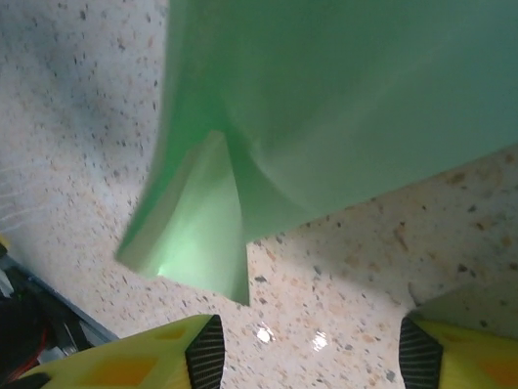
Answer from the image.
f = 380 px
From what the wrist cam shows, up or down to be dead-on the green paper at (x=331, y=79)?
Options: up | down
up
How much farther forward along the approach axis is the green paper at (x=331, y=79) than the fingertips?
0.012 m.
